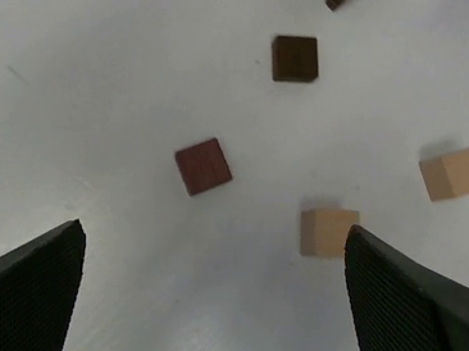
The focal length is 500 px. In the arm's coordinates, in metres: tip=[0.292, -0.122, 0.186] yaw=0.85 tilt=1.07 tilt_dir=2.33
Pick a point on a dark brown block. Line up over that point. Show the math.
Dark brown block: pixel (203, 165)
Where the gripper would land: (179, 250)
Offset right in the picture: about 0.013 m
Offset up in the picture: about 0.054 m
Picture right, in the arm's axes = (cos(yaw), sin(yaw)) = (cos(0.85), sin(0.85)) = (0.660, 0.751)
Picture up, in the arm's axes = (-sin(yaw), cos(yaw)) = (-0.751, 0.660)
Move = offset right * picture right + offset up * picture up = 0.013 * (0.660, 0.751) + 0.054 * (-0.751, 0.660) = (-0.032, 0.045) m
Goal = tip + move = (0.292, -0.122) + (-0.032, 0.045) = (0.260, -0.077) m
Length of the move = sqrt((-0.032)^2 + 0.045^2) = 0.055 m
Already lined up (within 0.02 m)? 0.055 >= 0.02, so no
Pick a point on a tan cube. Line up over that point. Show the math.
Tan cube: pixel (456, 174)
Where the gripper would land: (179, 250)
Offset right in the picture: about 0.183 m
Offset up in the picture: about 0.053 m
Picture right, in the arm's axes = (cos(yaw), sin(yaw)) = (cos(0.85), sin(0.85)) = (0.660, 0.751)
Picture up, in the arm's axes = (-sin(yaw), cos(yaw)) = (-0.751, 0.660)
Move = offset right * picture right + offset up * picture up = 0.183 * (0.660, 0.751) + 0.053 * (-0.751, 0.660) = (0.081, 0.172) m
Goal = tip + move = (0.292, -0.122) + (0.081, 0.172) = (0.373, 0.050) m
Length of the move = sqrt(0.081^2 + 0.172^2) = 0.190 m
Already lined up (within 0.02 m)? 0.190 >= 0.02, so no
